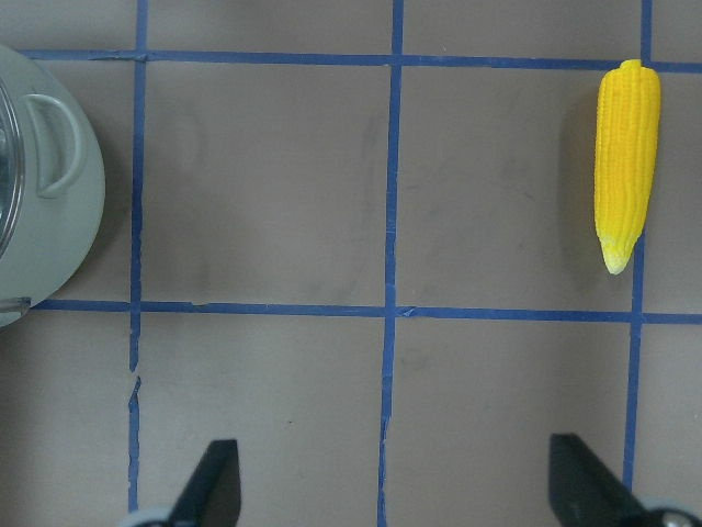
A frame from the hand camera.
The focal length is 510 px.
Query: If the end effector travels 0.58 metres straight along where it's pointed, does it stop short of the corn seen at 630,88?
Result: no
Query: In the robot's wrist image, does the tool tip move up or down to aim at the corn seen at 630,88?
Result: I'd say up.
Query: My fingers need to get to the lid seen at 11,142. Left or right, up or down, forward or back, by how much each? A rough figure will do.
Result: The lid seen at 11,142 is 0.25 metres to the left, 0.12 metres up and 0.19 metres forward.
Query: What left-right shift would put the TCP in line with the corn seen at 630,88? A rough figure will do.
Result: My estimate is 0.22 metres to the right.
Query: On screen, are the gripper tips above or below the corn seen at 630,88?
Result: In the picture, the gripper tips are below the corn seen at 630,88.
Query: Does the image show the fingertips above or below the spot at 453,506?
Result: The fingertips appear above the spot at 453,506 in the image.
